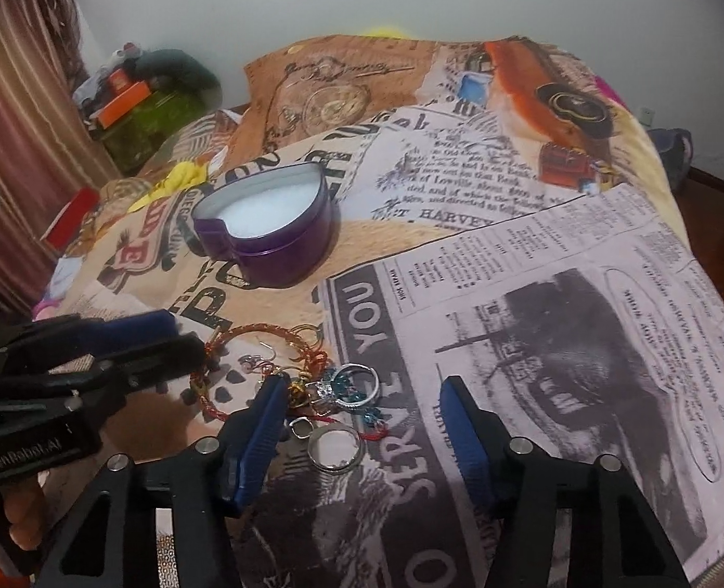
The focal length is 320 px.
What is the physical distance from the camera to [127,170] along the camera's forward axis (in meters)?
1.335

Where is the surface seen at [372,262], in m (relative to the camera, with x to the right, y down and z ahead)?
(0.006, -0.018, 0.186)

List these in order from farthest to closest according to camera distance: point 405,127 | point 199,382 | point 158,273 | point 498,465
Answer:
1. point 405,127
2. point 158,273
3. point 199,382
4. point 498,465

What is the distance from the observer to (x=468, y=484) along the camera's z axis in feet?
0.246

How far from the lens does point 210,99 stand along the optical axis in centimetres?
140.1

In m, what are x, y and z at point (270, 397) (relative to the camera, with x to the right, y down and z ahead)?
(-0.030, 0.034, 0.099)

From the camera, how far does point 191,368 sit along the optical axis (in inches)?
5.01

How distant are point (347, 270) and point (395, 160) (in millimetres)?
123

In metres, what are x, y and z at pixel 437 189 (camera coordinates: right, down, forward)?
(0.054, -0.076, 0.219)

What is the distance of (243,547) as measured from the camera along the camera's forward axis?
8.1 cm

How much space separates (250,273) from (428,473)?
0.145 meters

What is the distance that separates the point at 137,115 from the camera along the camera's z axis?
1.042 meters

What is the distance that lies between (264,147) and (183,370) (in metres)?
0.501

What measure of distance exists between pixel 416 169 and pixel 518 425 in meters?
0.197

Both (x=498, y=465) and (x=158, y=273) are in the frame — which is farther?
(x=158, y=273)

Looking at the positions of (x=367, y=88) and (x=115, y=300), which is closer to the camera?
(x=115, y=300)

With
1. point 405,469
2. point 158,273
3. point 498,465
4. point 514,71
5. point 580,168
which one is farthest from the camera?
point 514,71

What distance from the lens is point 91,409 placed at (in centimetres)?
7.1

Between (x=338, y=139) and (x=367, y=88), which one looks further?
(x=367, y=88)

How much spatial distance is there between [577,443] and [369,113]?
48.9cm

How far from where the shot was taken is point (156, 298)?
8.44 inches

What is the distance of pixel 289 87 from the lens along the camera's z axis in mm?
493

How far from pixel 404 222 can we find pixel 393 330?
0.270 ft
